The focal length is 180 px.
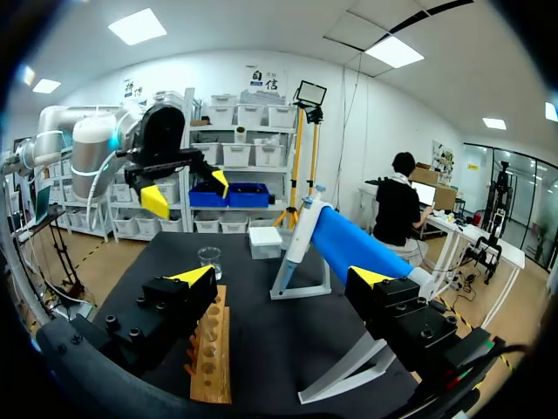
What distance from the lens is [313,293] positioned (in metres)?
0.442

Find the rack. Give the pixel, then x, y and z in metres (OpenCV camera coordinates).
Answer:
(211, 353), at (-0.104, 0.219, 0.187)

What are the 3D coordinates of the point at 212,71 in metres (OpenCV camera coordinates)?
(-0.943, -1.777, 1.863)

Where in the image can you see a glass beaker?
[210,258]

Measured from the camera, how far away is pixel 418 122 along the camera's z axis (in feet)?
8.727

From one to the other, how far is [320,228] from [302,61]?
8.899 ft

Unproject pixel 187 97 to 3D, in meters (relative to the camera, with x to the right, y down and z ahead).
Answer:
(-0.974, -1.094, 1.478)

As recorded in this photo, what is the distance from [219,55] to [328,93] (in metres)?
1.652

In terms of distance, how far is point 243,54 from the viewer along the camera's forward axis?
6.123 ft

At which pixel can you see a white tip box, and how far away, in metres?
[263, 242], 0.603 metres

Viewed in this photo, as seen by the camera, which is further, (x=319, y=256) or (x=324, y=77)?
(x=324, y=77)

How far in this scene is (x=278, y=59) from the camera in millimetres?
1981

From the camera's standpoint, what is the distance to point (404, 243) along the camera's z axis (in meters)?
1.359

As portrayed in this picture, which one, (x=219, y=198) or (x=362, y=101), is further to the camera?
(x=362, y=101)

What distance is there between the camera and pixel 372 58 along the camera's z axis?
173.3 centimetres

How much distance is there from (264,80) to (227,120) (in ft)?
2.910

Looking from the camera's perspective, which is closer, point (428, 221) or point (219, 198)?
point (428, 221)

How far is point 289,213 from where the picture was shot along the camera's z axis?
1.945 metres

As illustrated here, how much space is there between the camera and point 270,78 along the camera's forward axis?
6.741ft

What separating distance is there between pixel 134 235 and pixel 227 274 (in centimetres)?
210.2

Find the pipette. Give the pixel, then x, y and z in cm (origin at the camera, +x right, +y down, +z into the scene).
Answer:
(302, 231), at (3.4, 4.8, 31.6)
